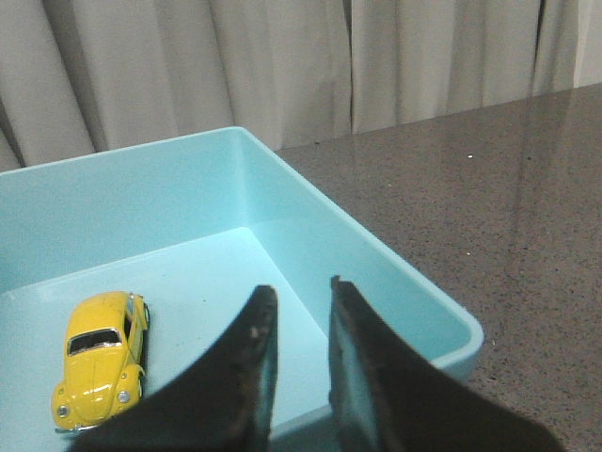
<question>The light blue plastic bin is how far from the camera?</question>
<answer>The z-distance from the camera to the light blue plastic bin is 16.6 inches.</answer>
